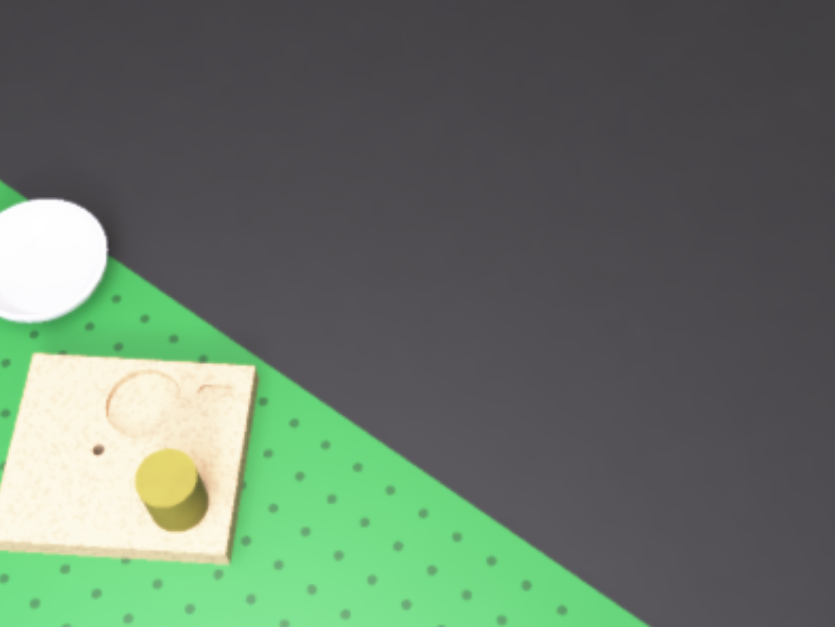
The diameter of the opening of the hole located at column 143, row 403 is 46 mm.
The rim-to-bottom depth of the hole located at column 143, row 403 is 7 mm.
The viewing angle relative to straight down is 28 deg.
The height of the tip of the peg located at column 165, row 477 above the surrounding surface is 41 mm.
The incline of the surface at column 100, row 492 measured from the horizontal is 0 deg.
